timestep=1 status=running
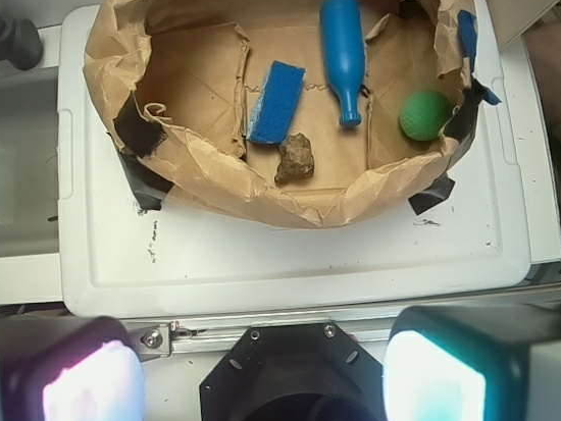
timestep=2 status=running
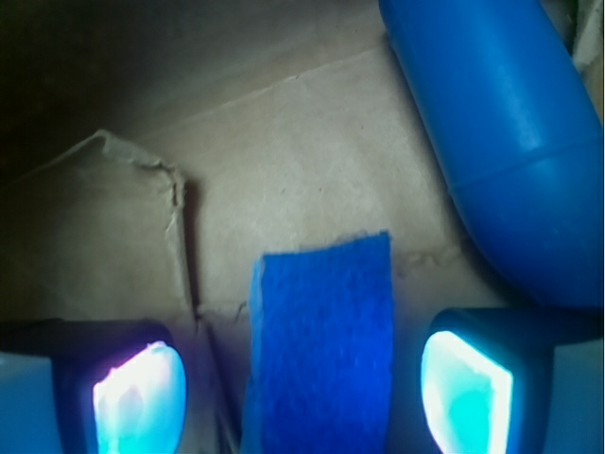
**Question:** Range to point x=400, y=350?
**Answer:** approximately 3.2 in

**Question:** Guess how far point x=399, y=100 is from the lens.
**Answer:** approximately 3.4 in

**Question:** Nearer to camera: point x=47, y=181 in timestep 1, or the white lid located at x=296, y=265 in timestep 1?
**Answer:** the white lid located at x=296, y=265 in timestep 1

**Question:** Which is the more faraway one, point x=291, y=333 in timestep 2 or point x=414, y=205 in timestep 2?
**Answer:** point x=414, y=205 in timestep 2

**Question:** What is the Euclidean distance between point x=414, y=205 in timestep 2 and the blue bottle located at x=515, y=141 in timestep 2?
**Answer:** approximately 1.2 in

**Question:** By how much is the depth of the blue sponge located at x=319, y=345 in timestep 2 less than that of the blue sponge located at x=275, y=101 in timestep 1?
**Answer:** 8.2 in

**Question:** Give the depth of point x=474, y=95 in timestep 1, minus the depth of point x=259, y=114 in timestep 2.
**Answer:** 3.7 in

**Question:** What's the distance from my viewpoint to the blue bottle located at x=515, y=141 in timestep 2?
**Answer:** approximately 2.2 in

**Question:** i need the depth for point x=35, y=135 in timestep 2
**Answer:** approximately 3.7 in

